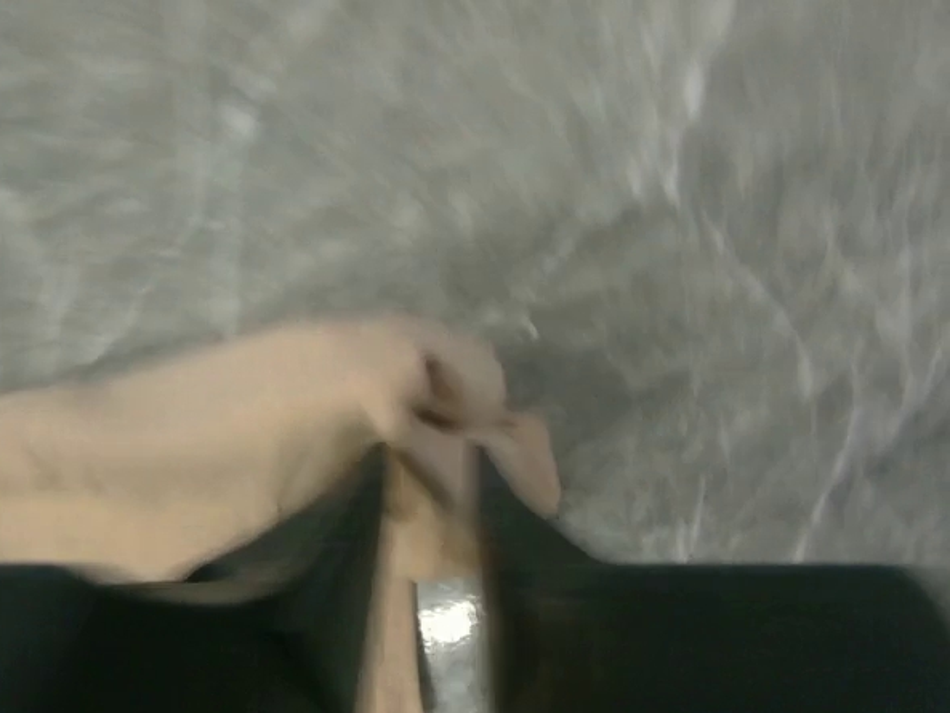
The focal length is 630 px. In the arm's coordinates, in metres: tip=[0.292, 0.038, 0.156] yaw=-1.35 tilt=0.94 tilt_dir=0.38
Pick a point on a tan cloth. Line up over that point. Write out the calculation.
Tan cloth: pixel (40, 473)
Spot straight below the gripper: (510, 438)
Offset right in the picture ~ -0.214 m
Offset up in the picture ~ -0.018 m
Picture right, in the arm's axes = (cos(yaw), sin(yaw)) = (cos(-1.35), sin(-1.35)) = (0.219, -0.976)
Picture up, in the arm's axes = (-sin(yaw), cos(yaw)) = (0.976, 0.219)
Move = offset right * picture right + offset up * picture up = -0.214 * (0.219, -0.976) + (-0.018) * (0.976, 0.219) = (-0.064, 0.205) m
New position = tip + move = (0.292, 0.038) + (-0.064, 0.205) = (0.228, 0.243) m
Length of the move = sqrt((-0.064)**2 + 0.205**2) = 0.215 m
Lined up to begin with (within 0.02 m)? 0.215 >= 0.02, so no
